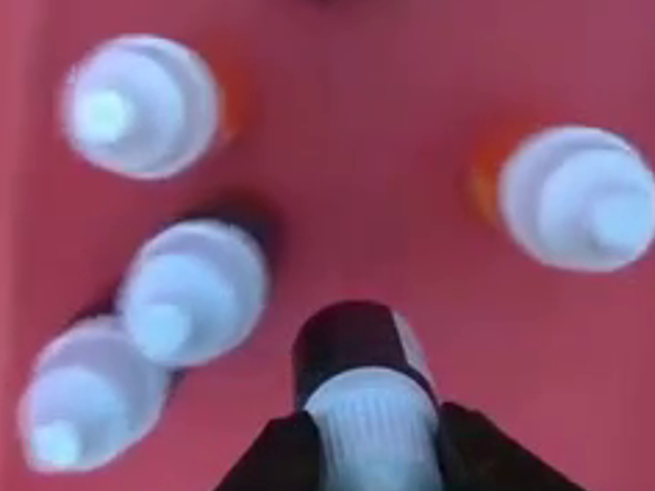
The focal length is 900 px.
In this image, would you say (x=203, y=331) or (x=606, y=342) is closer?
(x=203, y=331)

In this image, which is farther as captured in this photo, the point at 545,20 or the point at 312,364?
the point at 545,20

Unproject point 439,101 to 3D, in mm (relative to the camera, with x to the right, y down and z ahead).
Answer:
(17, -23, 143)

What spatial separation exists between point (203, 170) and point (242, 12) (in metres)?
0.03

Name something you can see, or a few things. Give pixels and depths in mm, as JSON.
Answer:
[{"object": "bottle", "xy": [364, 439], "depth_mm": 94}]

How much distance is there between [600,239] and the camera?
104 mm

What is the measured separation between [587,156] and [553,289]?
0.05 metres

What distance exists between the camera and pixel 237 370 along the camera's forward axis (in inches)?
6.05

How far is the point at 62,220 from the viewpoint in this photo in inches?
5.86

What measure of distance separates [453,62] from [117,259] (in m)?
0.06

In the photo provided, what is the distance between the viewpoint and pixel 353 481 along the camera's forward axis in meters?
0.09

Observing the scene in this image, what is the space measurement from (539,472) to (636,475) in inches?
3.12

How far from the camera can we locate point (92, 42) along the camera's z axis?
14.3 centimetres

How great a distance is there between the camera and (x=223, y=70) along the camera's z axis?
5.63 inches

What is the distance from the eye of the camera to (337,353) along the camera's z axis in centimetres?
11.5

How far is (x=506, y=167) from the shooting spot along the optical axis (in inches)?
4.66

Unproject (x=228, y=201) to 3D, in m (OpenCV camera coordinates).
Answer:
(-0.016, -0.007, 0.148)
